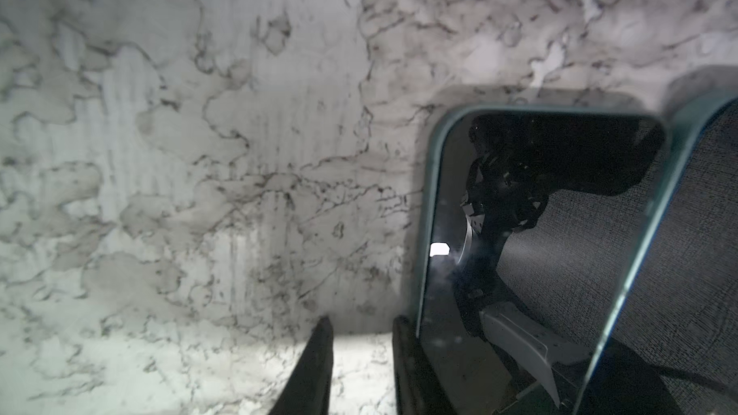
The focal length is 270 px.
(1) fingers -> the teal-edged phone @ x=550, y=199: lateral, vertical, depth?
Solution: right 5.6 cm, up 4.7 cm and forward 0.6 cm
